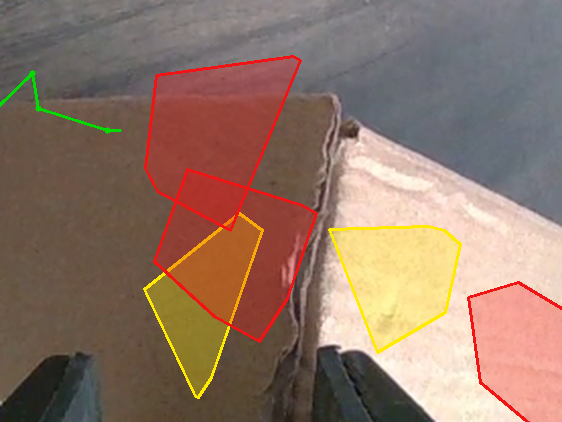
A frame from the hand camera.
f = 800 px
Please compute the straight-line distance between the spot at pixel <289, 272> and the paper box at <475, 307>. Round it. 0.05 meters
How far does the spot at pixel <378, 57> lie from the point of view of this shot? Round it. 0.29 meters
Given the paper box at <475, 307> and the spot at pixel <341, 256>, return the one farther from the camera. The paper box at <475, 307>
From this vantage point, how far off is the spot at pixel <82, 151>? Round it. 0.13 meters
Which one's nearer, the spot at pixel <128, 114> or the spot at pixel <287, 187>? The spot at pixel <287, 187>
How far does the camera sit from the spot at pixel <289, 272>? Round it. 0.10 meters
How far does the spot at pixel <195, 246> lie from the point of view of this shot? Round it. 0.11 meters
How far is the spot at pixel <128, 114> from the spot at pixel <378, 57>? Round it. 0.18 meters
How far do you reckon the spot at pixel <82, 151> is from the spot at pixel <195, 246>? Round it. 0.03 meters
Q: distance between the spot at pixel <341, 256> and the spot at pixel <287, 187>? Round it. 0.01 meters
